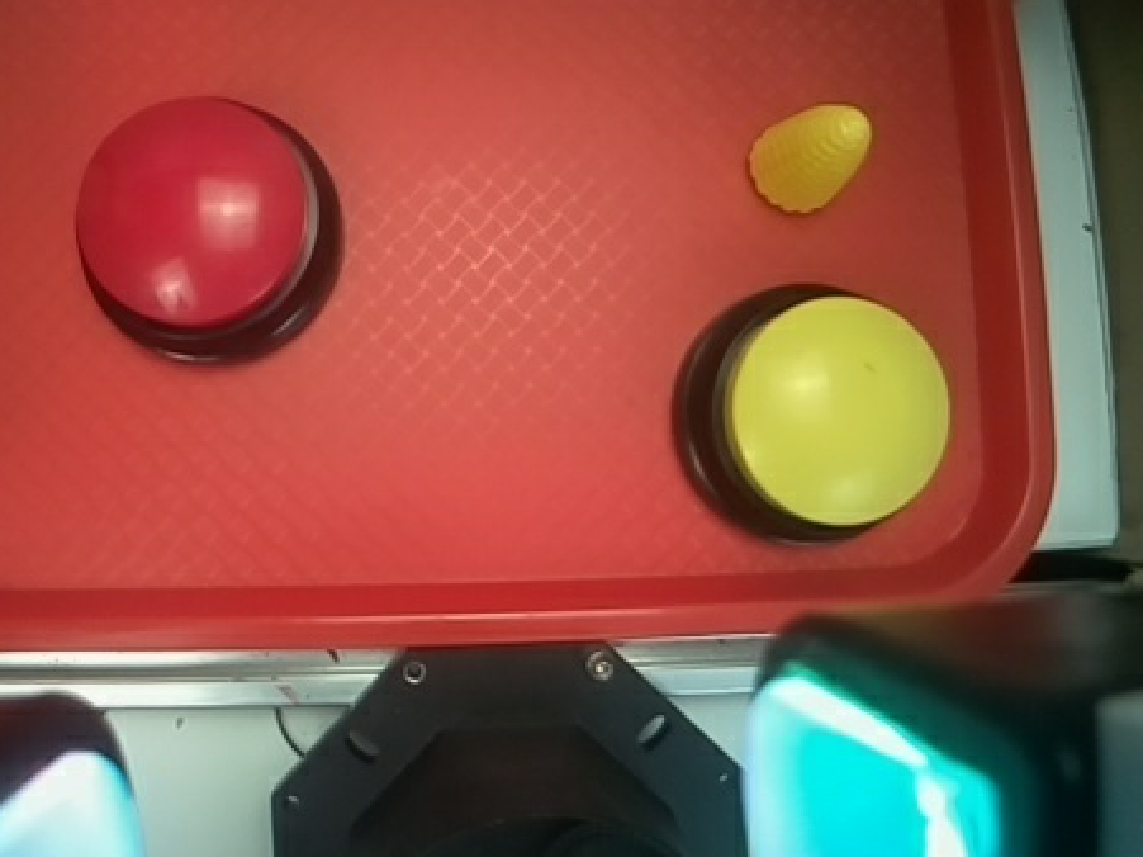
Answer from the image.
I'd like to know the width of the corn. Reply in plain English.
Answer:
About 4.0cm across.
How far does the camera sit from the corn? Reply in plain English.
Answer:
Somewhere near 25.7cm.
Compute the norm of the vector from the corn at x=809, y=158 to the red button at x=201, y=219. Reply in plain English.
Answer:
Approximately 18.5cm.
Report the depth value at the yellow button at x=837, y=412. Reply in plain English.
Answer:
Somewhere near 24.5cm.
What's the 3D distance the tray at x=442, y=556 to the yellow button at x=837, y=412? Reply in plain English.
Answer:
Around 13.1cm, point to point.
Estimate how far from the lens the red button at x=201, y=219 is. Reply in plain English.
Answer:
Looks like 23.1cm.
